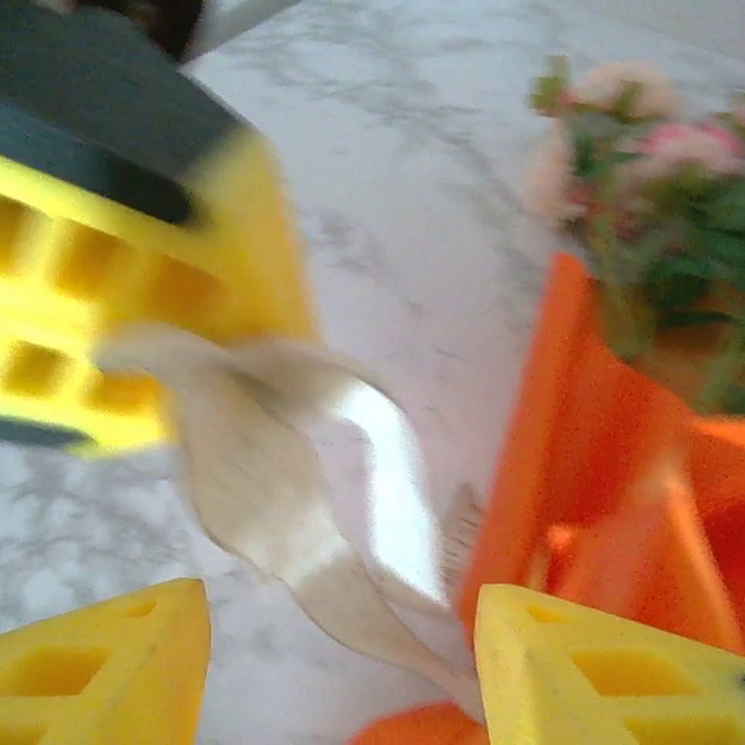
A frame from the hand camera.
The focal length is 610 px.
I need to center on the paper seen at (256,485). Shift left or right? Tell me briefly.

Confirmed: left.

In the gripper's own coordinates, how far up or down is the pink flowers seen at (691,151) from its approach axis? Tell me briefly.

Approximately 2 inches up.

How far should I advance the hand so its fingertips are level with the pink flowers seen at (691,151)? Tell me briefly.

Close to 12 inches.

If the gripper were to line up with the pink flowers seen at (691,151), would it shift left or right? Tell me briefly.

Easy: right.

As seen by the hand camera, should the hand move up or down to line up on the ribbon seen at (294,497)? Answer in a sentence.

Shift up.

